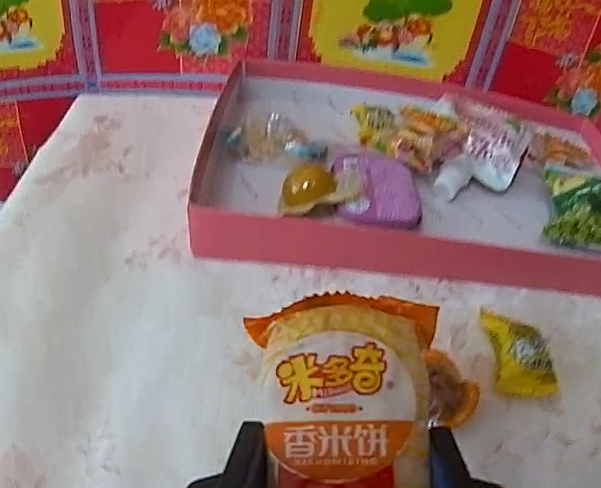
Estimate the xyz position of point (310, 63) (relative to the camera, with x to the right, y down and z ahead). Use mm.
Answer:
(5, -131, 350)

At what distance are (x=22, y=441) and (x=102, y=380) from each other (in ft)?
0.143

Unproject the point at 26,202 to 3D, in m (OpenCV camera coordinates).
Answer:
(-0.160, -0.028, 0.265)

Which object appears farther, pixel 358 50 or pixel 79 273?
pixel 358 50

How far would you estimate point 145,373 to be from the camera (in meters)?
0.199

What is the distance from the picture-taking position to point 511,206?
306 millimetres

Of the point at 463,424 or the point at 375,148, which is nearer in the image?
the point at 463,424

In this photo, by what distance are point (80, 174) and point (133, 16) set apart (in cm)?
12.7

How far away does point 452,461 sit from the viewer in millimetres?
93

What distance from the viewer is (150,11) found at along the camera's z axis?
0.322 m

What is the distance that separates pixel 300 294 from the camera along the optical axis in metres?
0.238

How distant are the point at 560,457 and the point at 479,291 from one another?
0.098 metres

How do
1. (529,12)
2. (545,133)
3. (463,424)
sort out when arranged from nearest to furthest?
(463,424)
(529,12)
(545,133)

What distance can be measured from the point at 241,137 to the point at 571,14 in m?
0.253

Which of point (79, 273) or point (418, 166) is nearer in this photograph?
point (79, 273)

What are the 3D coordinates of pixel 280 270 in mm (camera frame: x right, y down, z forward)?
(-10, 13, 248)

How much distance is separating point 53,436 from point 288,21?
0.292 meters

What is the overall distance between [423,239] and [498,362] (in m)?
0.067

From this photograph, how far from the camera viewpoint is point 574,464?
18.2 centimetres

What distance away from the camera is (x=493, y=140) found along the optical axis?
0.305 meters

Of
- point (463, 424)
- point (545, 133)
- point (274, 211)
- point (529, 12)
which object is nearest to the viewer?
point (463, 424)

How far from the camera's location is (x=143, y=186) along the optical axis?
0.936 feet

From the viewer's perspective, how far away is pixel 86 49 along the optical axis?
1.118 feet
